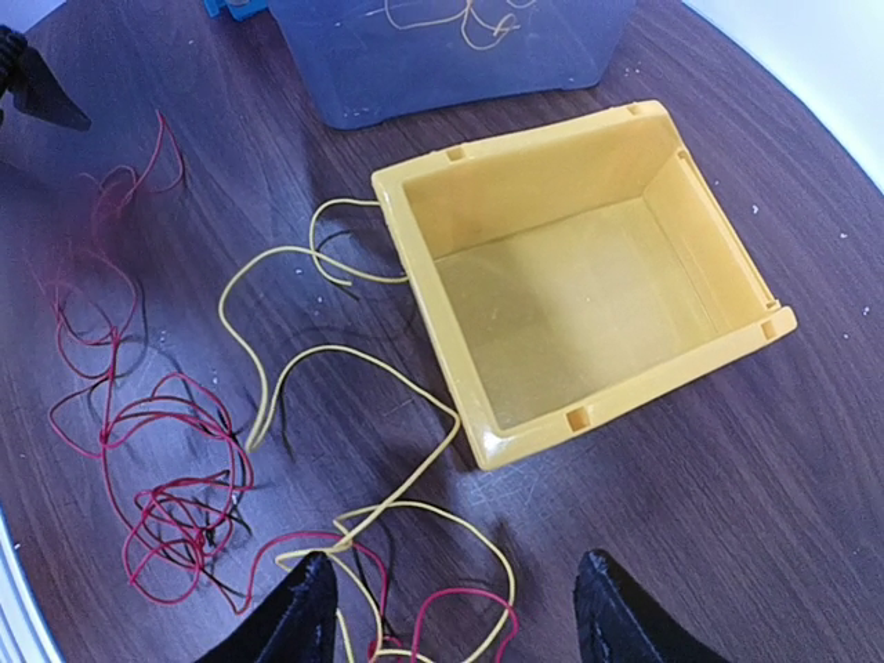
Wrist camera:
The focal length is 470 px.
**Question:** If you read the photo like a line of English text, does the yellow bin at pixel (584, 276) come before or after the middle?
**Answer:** after

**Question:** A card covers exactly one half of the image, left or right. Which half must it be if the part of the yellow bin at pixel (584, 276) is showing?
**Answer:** left

